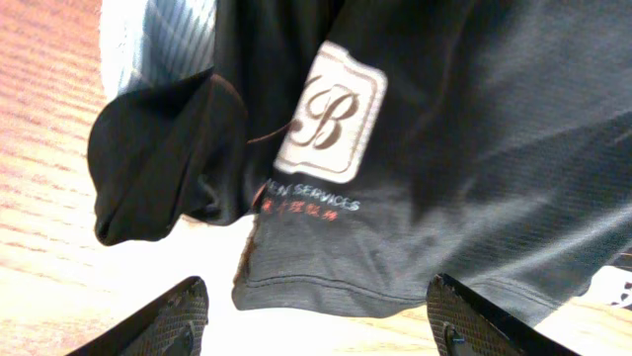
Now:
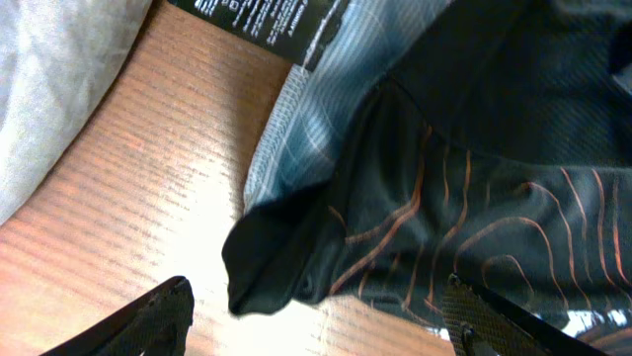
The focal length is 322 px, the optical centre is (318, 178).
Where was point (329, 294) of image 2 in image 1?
[247, 210]
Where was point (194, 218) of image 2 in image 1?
[51, 133]
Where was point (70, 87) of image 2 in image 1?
out of view
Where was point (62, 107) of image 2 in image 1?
out of view
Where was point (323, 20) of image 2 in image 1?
out of view
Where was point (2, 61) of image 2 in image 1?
out of view
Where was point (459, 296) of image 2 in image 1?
on the gripper
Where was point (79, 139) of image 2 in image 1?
out of view
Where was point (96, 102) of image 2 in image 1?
out of view
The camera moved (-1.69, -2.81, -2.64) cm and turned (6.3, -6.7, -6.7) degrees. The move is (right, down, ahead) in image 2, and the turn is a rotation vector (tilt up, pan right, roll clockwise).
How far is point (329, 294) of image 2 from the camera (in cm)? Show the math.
In image 1: (247, 210)
Lens distortion: small
Corrected for the turn = (247, 210) rotated by (-6.3, 6.7, 6.7) degrees = (280, 239)
Shift in y = 239 - 294 = -55 px
Pixels from centre = 239 - 178 = 61 px
Depth = (focal length * move down - pixels from centre * move ahead) / shift = (322 * (-2.81) - 61 * (-2.64)) / (-55) = (-904.82 - (-161.04)) / (-55) = -743.78 / (-55) = 13.5 cm
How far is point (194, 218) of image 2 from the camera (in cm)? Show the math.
In image 1: (51, 133)
Lens distortion: small
Corrected for the turn = (51, 133) rotated by (-6.3, 6.7, 6.7) degrees = (116, 145)
Shift in x = 116 - 194 = -78 px
Pixels from centre = 116 - 318 = -202 px
Depth = (focal length * move right - pixels from centre * move ahead) / shift = (322 * (-1.69) - (-202) * (-2.64)) / (-78) = (-544.18 - 533.28) / (-78) = -1077.46 / (-78) = 13.8 cm
